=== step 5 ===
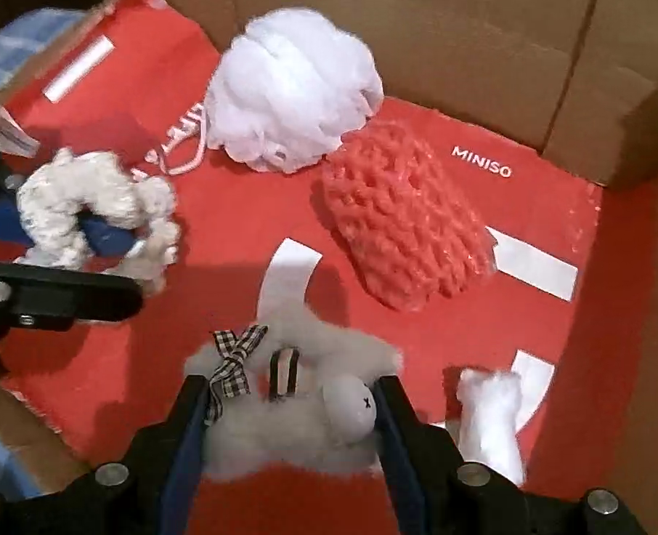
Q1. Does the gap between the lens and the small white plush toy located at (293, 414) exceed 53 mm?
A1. Yes

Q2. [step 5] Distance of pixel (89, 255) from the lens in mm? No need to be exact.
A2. 138 mm

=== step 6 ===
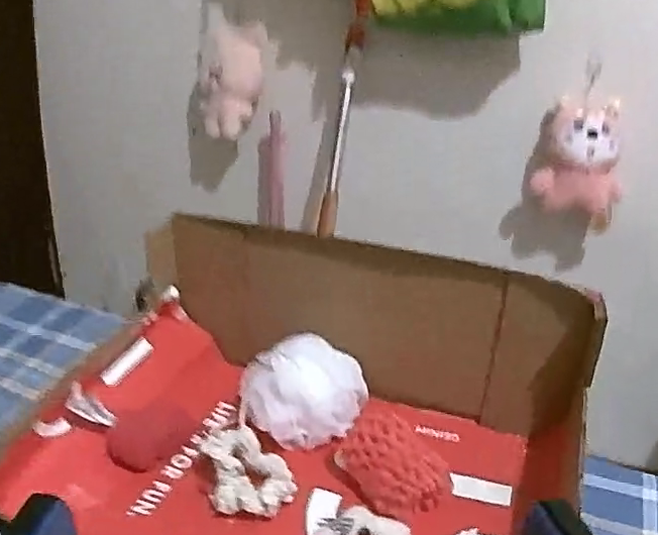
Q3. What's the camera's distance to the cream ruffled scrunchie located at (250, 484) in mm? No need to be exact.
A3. 414 mm

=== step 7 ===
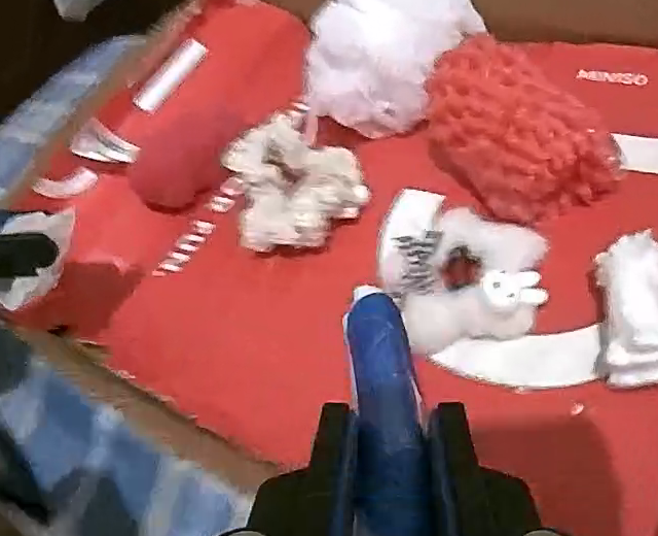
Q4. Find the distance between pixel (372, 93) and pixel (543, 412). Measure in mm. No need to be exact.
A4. 167 mm

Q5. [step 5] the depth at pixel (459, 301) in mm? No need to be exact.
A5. 196 mm

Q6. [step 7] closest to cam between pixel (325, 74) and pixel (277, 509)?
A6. Pixel (277, 509)

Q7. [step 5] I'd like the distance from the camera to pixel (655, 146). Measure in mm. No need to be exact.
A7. 183 mm

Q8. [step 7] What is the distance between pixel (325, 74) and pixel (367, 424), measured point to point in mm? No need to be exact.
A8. 210 mm

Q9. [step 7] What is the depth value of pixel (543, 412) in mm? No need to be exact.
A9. 190 mm

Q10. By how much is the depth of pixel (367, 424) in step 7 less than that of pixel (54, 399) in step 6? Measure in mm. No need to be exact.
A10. 283 mm

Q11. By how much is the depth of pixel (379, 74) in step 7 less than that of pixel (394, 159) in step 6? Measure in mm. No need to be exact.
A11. 1050 mm

